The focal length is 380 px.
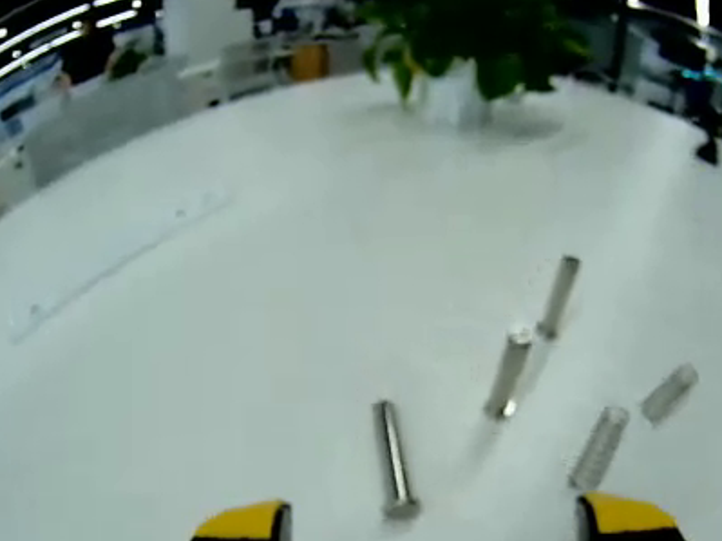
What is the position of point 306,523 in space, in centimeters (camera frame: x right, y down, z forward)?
(-2.9, 11.1, 14.5)

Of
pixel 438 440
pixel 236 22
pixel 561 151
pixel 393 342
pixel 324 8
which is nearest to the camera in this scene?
pixel 438 440

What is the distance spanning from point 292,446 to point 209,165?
0.463m

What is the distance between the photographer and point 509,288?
26.5 centimetres

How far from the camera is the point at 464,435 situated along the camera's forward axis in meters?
0.175

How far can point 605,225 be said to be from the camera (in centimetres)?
34.2

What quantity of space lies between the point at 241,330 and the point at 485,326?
16.1cm

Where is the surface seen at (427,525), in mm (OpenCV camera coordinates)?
(26, 111, 140)

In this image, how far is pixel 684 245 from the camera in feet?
1.028

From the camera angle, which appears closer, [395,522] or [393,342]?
[395,522]

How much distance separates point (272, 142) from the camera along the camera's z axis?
1.896ft

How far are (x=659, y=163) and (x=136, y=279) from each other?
0.807 meters

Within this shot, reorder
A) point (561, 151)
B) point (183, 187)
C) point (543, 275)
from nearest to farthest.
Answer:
point (543, 275) → point (183, 187) → point (561, 151)

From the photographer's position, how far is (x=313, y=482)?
162 millimetres

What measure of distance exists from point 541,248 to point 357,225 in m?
0.164

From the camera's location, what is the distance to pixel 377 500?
0.499 ft

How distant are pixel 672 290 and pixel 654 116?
1.212m

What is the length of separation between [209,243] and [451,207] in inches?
9.18

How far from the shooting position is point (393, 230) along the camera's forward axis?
1.098 feet

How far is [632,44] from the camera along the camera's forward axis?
3460 millimetres

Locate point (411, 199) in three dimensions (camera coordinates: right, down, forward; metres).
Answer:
(0.049, -0.071, 0.381)

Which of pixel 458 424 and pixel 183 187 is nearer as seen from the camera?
pixel 458 424

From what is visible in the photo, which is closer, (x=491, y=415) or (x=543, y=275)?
(x=491, y=415)
